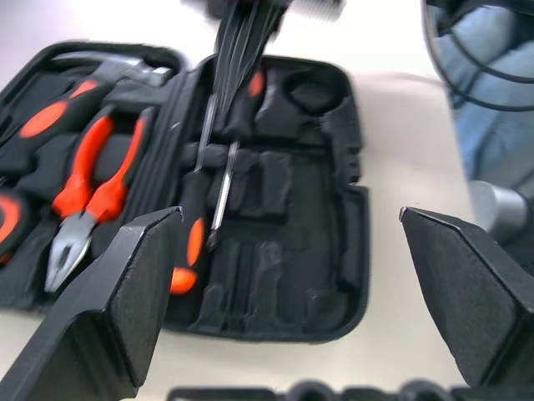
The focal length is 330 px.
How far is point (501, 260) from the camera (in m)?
0.07
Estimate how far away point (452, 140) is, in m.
0.29
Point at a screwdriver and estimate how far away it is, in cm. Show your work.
Position in the image: (195, 181)
Opposite edges: (182, 193), (206, 196)
Apparent size = sqrt((206 - 182)^2 + (196 - 193)^2) = 24 px
True size ≈ 1.6 cm
Depth = focal length * true size / apparent size = 330 * 1.6 / 24 = 22.0 cm
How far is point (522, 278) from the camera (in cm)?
6.2
